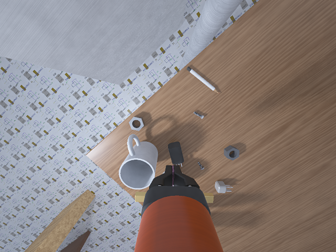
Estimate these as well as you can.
straight-line distance the bolt seen at (198, 115) to the mug seen at (137, 168) (centimeters)	20.8
range to the bolt seen at (198, 115) (centimeters)	29.4
distance between the pen seen at (201, 79) and the plug seen at (176, 153) (centimeters)	18.4
